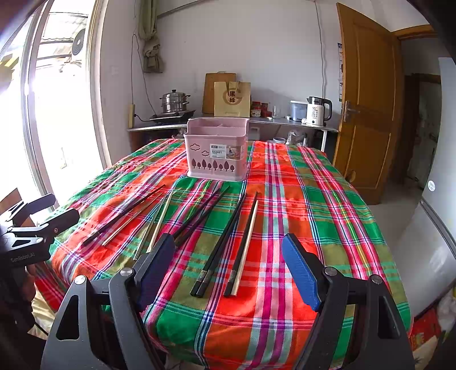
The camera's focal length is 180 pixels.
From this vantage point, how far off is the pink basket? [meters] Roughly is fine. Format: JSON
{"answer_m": 0.39}
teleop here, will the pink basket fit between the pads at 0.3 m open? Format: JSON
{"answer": true}
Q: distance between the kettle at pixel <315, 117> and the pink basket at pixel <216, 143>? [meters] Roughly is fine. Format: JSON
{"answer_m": 1.13}
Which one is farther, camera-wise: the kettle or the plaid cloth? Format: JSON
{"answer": "kettle"}
